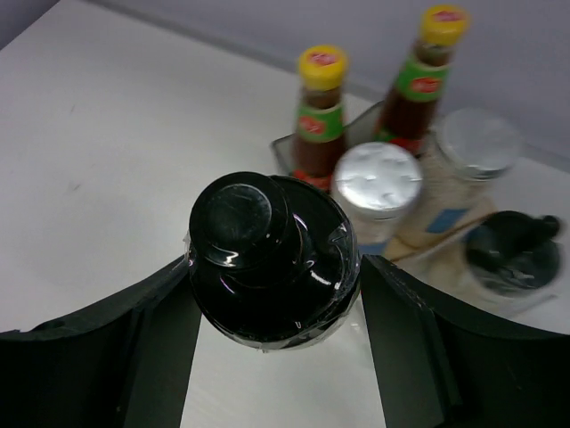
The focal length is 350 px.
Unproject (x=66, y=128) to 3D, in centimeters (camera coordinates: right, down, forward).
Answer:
(-29.2, -11.3, 47.0)

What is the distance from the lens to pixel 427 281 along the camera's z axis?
33.8 cm

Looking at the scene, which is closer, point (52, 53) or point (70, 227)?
point (70, 227)

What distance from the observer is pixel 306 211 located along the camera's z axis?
0.12 meters

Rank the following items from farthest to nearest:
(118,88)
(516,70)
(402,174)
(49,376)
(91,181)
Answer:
(118,88) → (91,181) → (516,70) → (402,174) → (49,376)

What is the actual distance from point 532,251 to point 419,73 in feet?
0.52

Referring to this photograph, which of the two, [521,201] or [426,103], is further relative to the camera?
[521,201]

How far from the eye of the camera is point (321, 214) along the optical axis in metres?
0.12

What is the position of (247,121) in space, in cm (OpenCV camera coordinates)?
(-4.6, -11.9, 46.1)

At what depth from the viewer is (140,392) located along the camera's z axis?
83 mm

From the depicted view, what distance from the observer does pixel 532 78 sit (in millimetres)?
380

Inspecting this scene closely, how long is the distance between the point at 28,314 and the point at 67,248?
0.08 metres

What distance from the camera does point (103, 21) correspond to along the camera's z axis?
1.861 ft

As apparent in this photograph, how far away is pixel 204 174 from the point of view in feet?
1.40

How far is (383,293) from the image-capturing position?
112 millimetres

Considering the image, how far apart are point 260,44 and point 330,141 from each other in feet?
1.07

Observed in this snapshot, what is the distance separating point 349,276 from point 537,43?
1.259ft

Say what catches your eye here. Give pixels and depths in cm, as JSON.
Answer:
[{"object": "silver-lidded shaker", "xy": [378, 183], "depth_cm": 23.6}, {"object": "black-topped jar", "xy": [249, 232], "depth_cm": 8.8}]
